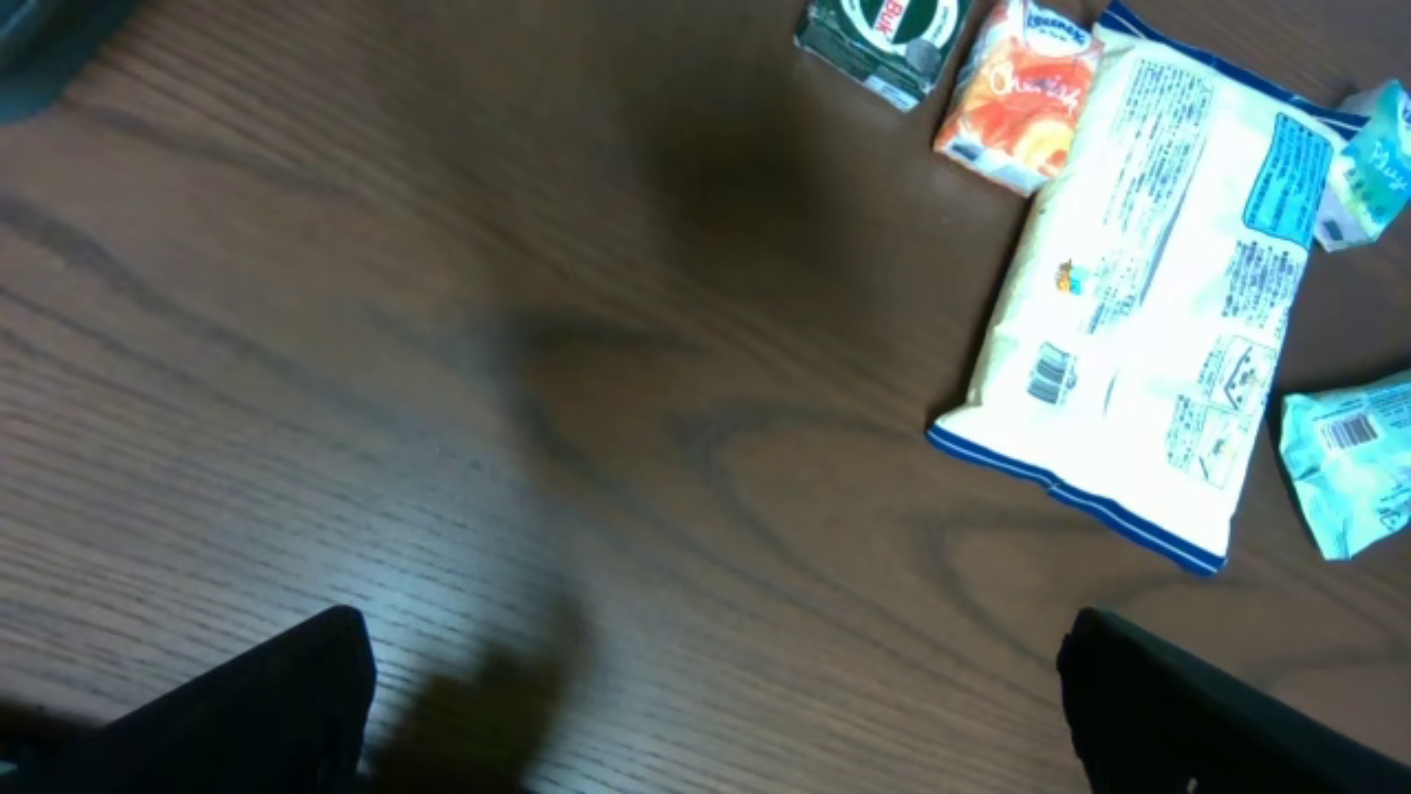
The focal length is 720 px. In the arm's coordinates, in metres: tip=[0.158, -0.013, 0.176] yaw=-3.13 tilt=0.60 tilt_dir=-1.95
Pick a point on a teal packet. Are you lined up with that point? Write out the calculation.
Teal packet: pixel (1345, 444)
Where the gripper would land if lowered straight down: (585, 529)
Gap right in the picture ~ 0.369 m
Gap up in the picture ~ 0.037 m
Picture right, in the arm's axes = (cos(yaw), sin(yaw)) = (cos(-3.13), sin(-3.13)) = (-1.000, -0.012)
Picture up, in the arm's axes = (-sin(yaw), cos(yaw)) = (0.012, -1.000)
Move = gap right * picture right + gap up * picture up = 0.369 * (-1.000, -0.012) + 0.037 * (0.012, -1.000) = (-0.369, -0.041) m
New position = tip + move = (0.158, -0.013) + (-0.369, -0.041) = (-0.211, -0.054) m
Distance to move = sqrt((-0.369)**2 + (-0.041)**2) = 0.371 m
Lined up (within 0.02 m)? 0.371 >= 0.02, so no
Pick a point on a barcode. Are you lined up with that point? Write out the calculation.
Barcode: pixel (1054, 362)
Where the gripper would land if lowered straight down: (585, 529)
Gap right in the picture ~ 0.188 m
Gap up in the picture ~ 0.068 m
Picture right, in the arm's axes = (cos(yaw), sin(yaw)) = (cos(-3.13), sin(-3.13)) = (-1.000, -0.012)
Picture up, in the arm's axes = (-sin(yaw), cos(yaw)) = (0.012, -1.000)
Move = gap right * picture right + gap up * picture up = 0.188 * (-1.000, -0.012) + 0.068 * (0.012, -1.000) = (-0.187, -0.070) m
New position = tip + move = (0.158, -0.013) + (-0.187, -0.070) = (-0.029, -0.083) m
Distance to move = sqrt((-0.187)**2 + (-0.070)**2) = 0.200 m
Lined up (within 0.02 m)? 0.200 >= 0.02, so no
